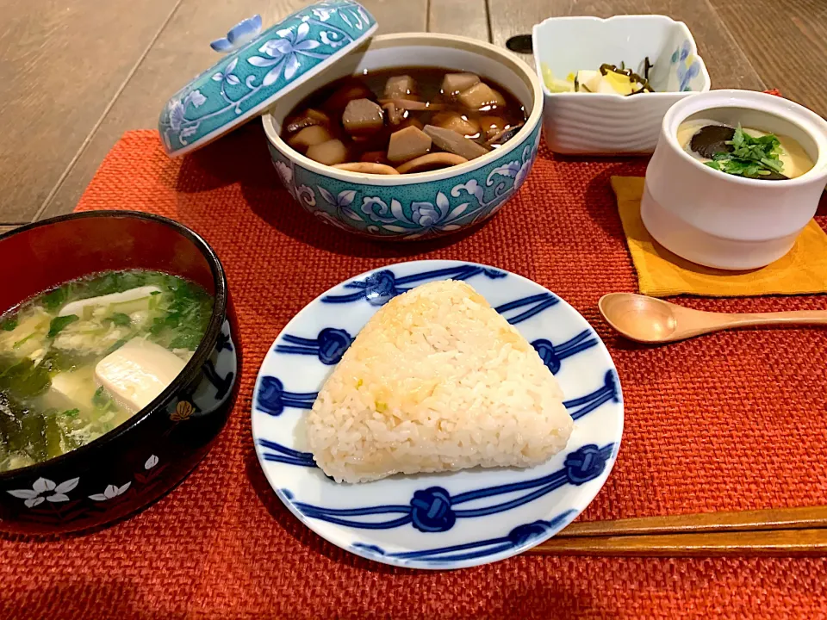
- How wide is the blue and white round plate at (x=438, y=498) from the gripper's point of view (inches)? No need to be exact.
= 6
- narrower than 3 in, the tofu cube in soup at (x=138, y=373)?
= yes
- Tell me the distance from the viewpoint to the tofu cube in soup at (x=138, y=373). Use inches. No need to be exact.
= 13
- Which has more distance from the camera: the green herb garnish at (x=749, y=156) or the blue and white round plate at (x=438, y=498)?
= green herb garnish
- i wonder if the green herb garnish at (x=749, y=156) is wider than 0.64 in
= yes
